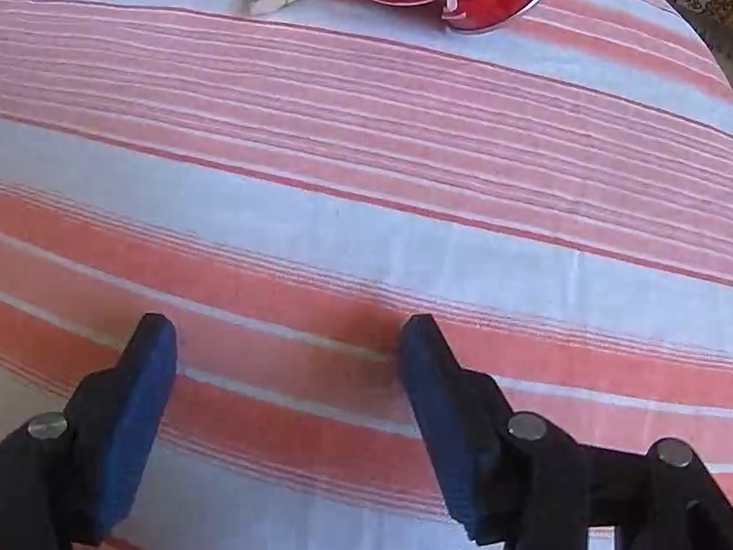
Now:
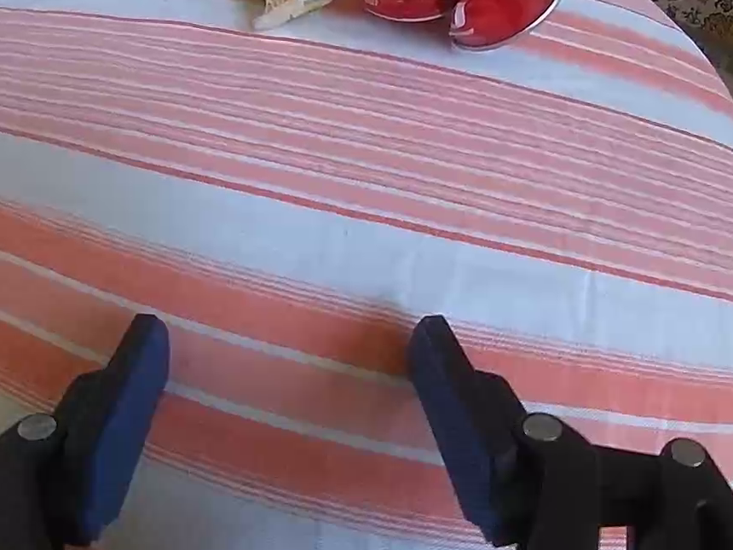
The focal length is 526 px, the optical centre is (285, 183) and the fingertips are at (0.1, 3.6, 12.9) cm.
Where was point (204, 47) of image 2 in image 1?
[201, 32]
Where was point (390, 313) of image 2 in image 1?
[382, 294]
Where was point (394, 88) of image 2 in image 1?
[387, 71]
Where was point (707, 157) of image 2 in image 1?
[702, 141]
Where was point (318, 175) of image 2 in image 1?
[311, 157]
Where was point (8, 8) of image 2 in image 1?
out of view
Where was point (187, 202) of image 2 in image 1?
[183, 185]
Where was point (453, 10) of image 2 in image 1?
out of view
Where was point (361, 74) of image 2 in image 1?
[355, 58]
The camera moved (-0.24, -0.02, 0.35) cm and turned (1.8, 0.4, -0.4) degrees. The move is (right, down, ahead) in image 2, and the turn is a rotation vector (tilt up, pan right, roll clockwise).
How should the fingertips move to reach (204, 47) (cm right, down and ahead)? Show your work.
Match in image 1: (201, 32)
Lens distortion: small
Corrected for the turn = (201, 32) rotated by (-1.8, -0.4, 0.4) degrees = (199, 49)
Parallax in x = 199 − 204 = -5 px, too small to triangulate
Estimated depth ≈ 19.2 cm
Right of the camera ≈ -3.1 cm
Down from the camera ≈ -5.1 cm
From the fingertips = (right, down, depth) − fingertips = (-3.1, -5.1, 19.2) − (0.1, 3.6, 12.9) = (-3.2, -8.7, 6.3) cm
Would closing now pinch that exact spot? no
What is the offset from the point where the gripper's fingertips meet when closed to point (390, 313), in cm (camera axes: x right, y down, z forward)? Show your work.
Match in image 1: (382, 294)
Lens distortion: too large to triangulate
Estimated depth ≈ 12.0 cm
Right of the camera ≈ 2.5 cm
Down from the camera ≈ 3.1 cm
From the fingertips = (right, down, depth) − fingertips = (2.5, 3.1, 12.0) − (0.1, 3.6, 12.9) = (2.4, -0.5, -0.9) cm
Would closing now pinch that exact spot? maybe
